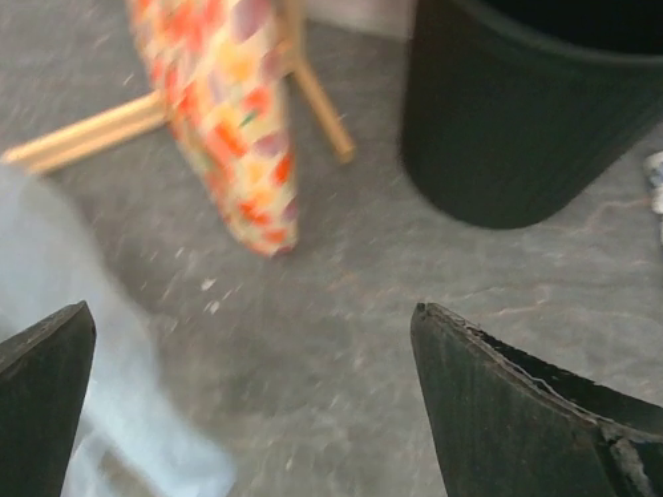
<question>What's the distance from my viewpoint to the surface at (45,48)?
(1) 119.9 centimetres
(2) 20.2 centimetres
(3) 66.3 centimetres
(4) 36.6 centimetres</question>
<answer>3</answer>
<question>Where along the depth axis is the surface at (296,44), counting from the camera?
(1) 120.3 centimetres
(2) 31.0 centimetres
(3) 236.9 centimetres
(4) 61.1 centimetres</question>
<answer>4</answer>
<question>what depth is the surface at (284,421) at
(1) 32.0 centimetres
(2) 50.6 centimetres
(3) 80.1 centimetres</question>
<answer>2</answer>
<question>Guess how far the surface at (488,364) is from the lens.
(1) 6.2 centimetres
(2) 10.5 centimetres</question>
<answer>2</answer>
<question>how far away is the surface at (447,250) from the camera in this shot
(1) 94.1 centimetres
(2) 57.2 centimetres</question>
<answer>2</answer>
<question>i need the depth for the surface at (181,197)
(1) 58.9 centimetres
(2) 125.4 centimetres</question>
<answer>1</answer>
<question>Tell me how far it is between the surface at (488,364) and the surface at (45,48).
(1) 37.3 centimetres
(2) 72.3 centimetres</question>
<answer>2</answer>
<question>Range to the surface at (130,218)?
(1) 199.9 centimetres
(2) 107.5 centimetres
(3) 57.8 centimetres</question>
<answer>3</answer>
